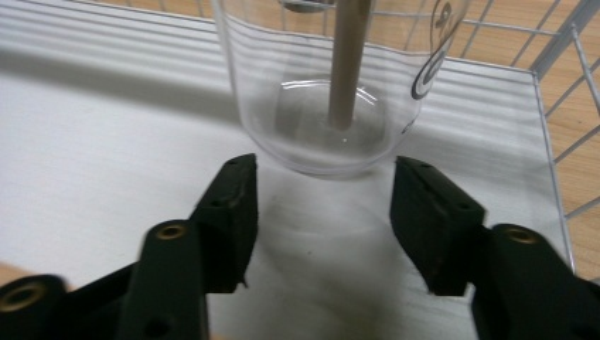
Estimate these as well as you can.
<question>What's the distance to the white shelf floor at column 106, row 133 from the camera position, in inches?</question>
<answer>5.3 in.</answer>
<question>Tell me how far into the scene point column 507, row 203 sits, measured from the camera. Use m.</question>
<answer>0.116 m.</answer>
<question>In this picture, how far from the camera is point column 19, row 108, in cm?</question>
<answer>14.5 cm.</answer>
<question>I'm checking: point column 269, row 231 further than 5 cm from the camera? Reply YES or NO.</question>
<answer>YES.</answer>
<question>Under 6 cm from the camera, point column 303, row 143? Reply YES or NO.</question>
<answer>NO.</answer>
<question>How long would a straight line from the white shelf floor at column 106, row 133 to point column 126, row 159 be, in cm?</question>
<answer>1.9 cm.</answer>
